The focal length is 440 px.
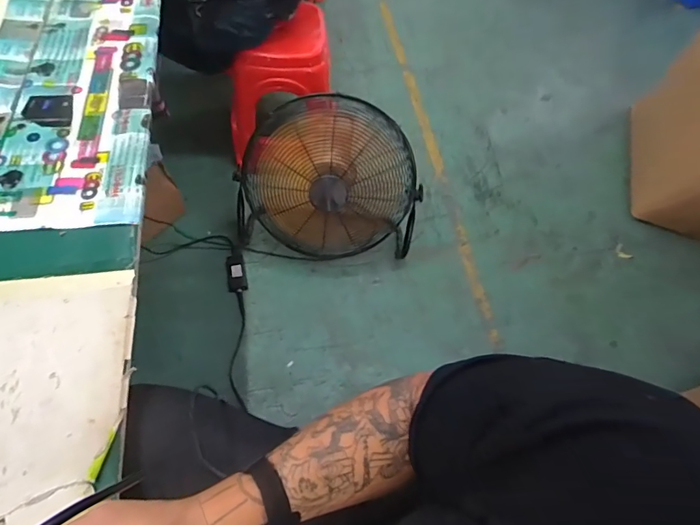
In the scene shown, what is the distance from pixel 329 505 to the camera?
0.401 m

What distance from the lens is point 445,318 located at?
5.048 ft

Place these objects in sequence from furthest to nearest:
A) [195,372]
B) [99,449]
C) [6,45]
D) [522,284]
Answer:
1. [522,284]
2. [195,372]
3. [6,45]
4. [99,449]

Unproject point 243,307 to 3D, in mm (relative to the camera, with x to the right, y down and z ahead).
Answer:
(-361, 154, 1480)

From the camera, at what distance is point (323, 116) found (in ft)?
4.234

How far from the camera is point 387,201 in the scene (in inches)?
56.16

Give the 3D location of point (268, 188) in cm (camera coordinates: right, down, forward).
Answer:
(-25.2, -22.9, 135.6)

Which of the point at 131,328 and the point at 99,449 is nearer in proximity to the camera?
the point at 99,449

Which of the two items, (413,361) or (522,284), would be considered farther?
(522,284)

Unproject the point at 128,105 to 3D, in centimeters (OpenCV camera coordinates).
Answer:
(-39.6, -28.1, 78.2)

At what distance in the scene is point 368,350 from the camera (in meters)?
1.517

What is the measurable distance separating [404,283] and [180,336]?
76.8 centimetres

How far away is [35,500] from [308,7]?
143.2cm

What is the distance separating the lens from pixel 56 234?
0.628 m

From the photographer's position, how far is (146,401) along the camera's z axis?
0.575 meters

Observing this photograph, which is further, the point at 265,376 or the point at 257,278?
the point at 257,278

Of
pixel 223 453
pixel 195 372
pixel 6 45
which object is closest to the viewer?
pixel 223 453

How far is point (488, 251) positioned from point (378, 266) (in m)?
0.483

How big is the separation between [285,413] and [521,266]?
106.1 cm

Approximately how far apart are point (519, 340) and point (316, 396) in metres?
0.894

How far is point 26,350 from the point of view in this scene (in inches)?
21.58

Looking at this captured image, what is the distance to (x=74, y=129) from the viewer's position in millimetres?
727

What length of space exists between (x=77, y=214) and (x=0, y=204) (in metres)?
0.114
